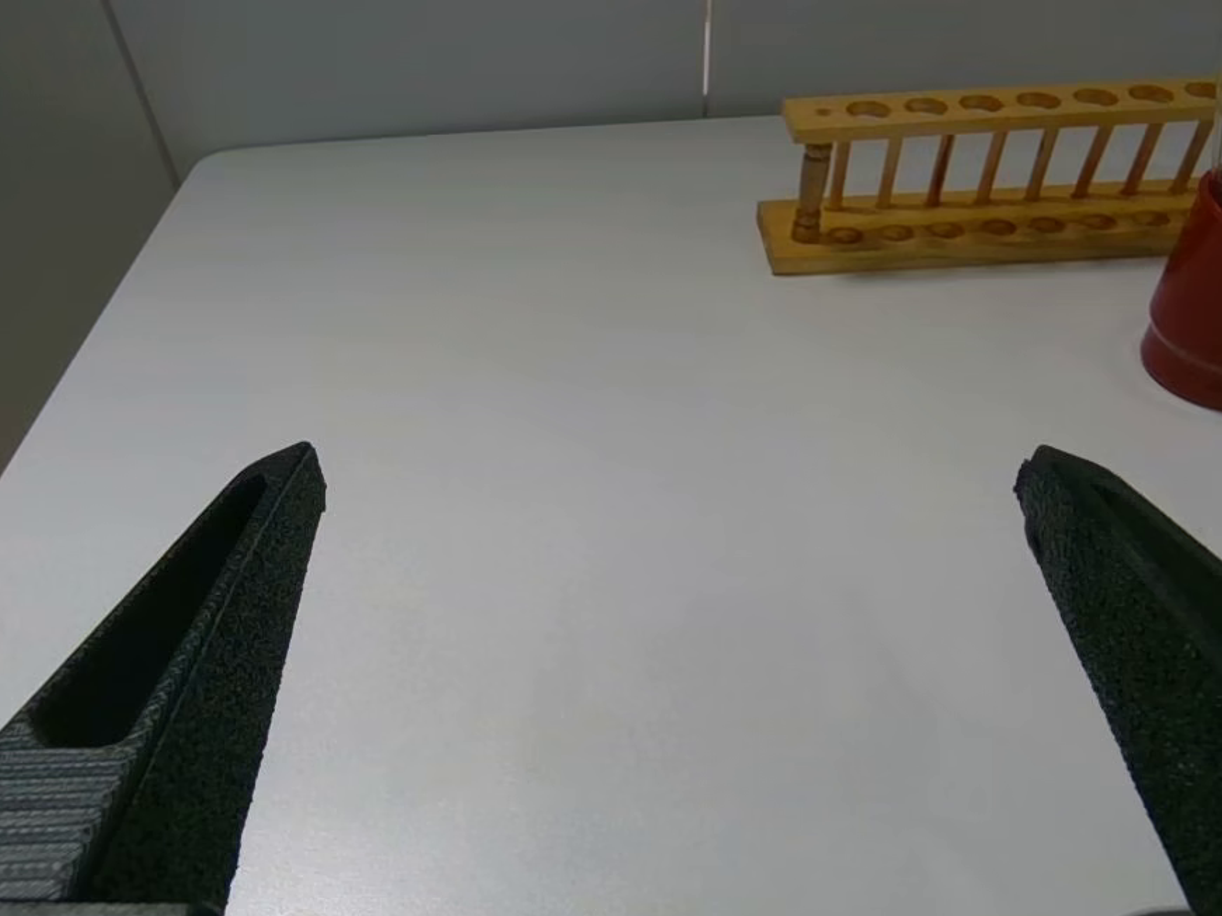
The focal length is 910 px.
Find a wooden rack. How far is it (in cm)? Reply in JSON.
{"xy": [1051, 219], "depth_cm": 51.6}
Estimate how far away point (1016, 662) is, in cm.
33.1
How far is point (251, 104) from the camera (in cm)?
66.4
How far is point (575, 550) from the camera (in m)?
0.38
